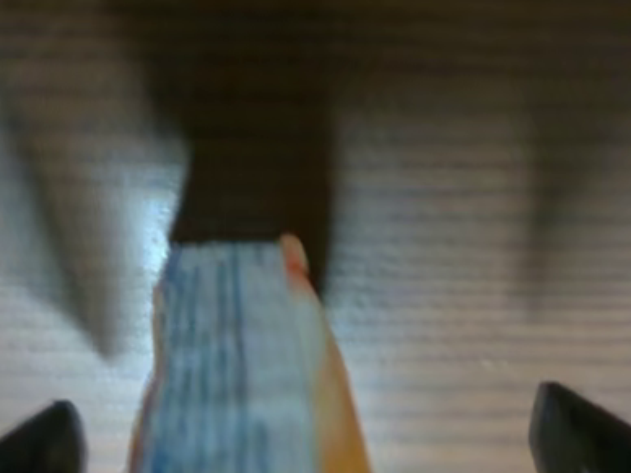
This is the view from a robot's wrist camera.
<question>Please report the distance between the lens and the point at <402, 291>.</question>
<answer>108 millimeters.</answer>
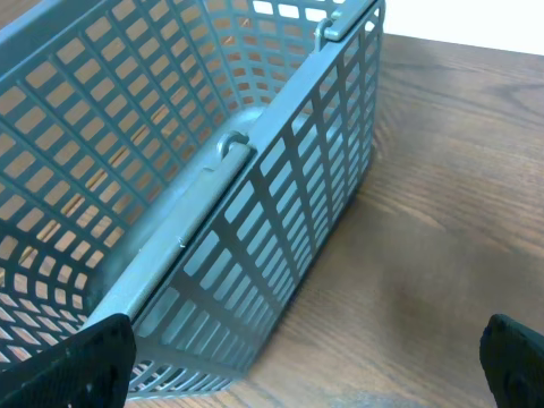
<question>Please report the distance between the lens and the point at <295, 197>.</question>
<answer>277 millimeters.</answer>
